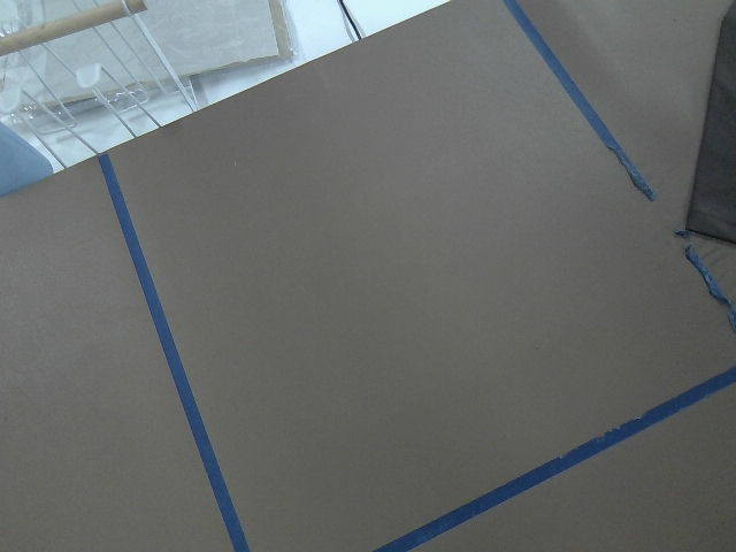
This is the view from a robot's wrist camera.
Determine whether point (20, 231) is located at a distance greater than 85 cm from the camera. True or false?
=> False.
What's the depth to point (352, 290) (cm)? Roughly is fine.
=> ~43 cm.
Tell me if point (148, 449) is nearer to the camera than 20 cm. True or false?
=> False.
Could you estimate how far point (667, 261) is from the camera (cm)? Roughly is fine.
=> ~42 cm.
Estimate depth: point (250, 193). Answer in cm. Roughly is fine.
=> ~46 cm.
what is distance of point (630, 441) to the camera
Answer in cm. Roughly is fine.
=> ~38 cm.
